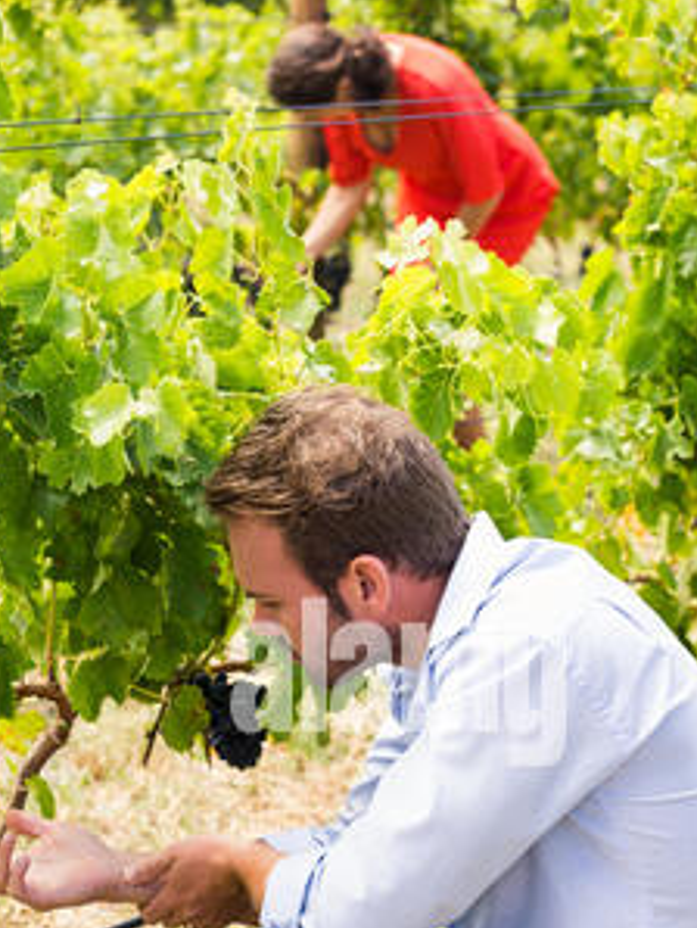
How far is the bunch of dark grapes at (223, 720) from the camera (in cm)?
246.5
